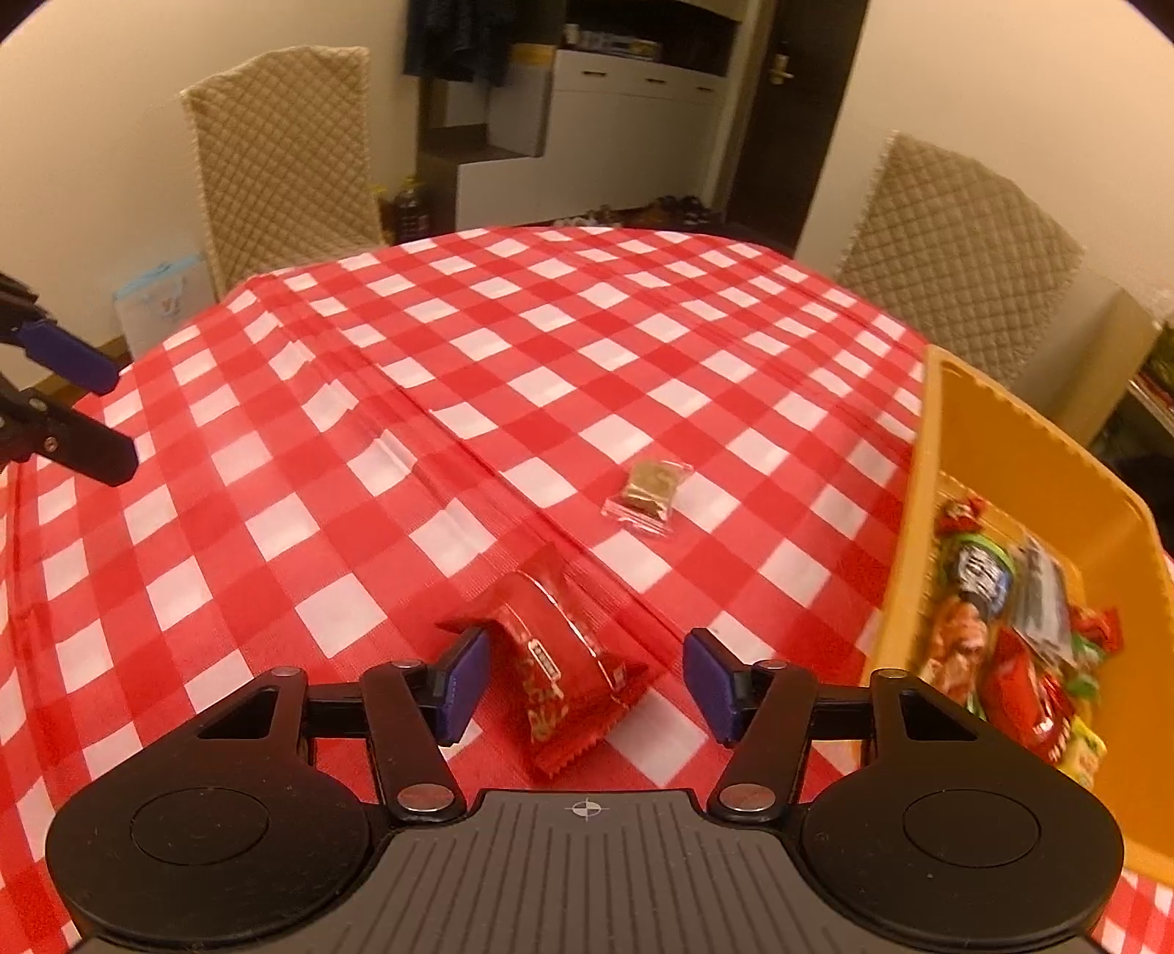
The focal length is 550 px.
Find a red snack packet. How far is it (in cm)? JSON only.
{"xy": [580, 687], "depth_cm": 15.8}
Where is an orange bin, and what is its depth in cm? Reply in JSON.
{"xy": [980, 442], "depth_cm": 27.9}
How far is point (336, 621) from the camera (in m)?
0.18
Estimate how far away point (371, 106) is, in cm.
155.8
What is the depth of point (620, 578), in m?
0.21
